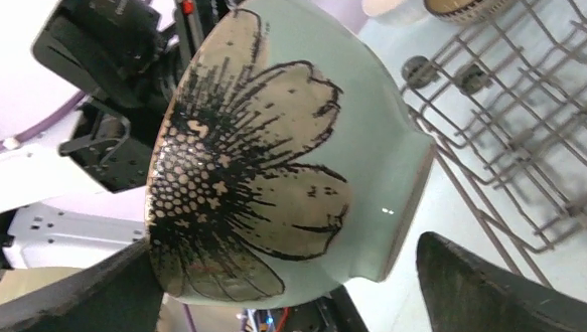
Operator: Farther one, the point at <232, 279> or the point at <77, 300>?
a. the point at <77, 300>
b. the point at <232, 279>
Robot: b.
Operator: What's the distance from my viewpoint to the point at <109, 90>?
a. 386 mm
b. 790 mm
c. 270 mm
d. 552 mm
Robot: c.
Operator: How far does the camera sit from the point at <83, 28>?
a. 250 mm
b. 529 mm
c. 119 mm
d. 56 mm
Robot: a.
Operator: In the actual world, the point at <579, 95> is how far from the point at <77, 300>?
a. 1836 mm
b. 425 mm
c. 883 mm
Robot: b.
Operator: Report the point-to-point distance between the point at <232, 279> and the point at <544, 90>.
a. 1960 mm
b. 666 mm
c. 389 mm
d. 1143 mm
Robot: c.
